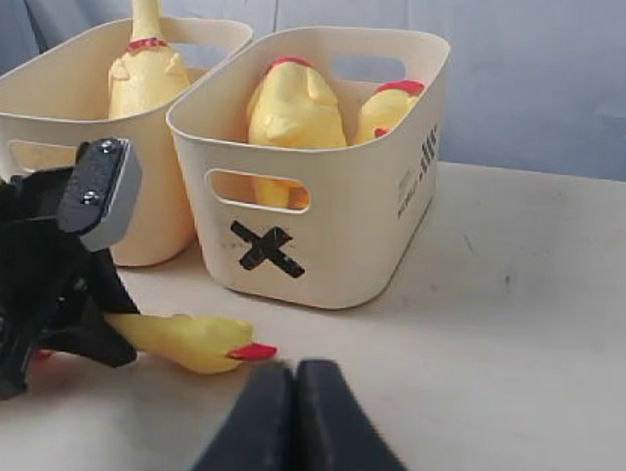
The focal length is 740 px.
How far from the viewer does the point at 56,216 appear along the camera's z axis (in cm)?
39.4

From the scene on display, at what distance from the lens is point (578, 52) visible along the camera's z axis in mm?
764

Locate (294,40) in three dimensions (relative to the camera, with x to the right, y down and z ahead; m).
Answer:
(-0.017, -0.182, 0.687)

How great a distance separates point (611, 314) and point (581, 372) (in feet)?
0.226

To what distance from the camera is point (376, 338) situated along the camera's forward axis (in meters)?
0.541

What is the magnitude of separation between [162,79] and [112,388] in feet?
0.833

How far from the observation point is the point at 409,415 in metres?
0.478

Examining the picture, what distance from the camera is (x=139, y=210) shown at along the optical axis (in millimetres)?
595

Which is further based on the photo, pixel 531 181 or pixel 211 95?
pixel 531 181

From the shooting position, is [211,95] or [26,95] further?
[26,95]

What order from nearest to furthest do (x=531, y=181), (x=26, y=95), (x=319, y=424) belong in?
(x=319, y=424), (x=26, y=95), (x=531, y=181)

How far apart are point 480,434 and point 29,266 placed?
285mm

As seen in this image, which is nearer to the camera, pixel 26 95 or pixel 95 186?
pixel 95 186

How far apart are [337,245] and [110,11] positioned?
643 mm

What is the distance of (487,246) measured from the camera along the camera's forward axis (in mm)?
629

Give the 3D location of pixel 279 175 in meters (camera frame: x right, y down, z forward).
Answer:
(-0.022, -0.040, 0.492)

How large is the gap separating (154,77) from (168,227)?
124 mm

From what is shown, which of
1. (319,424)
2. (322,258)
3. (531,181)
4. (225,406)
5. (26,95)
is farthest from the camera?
(531,181)

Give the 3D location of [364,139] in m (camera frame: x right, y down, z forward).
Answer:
(0.046, -0.085, 0.659)

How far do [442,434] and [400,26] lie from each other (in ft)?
1.656

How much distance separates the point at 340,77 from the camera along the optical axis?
72.5 cm

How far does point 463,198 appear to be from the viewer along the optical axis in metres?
0.695

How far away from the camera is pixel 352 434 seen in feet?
0.302
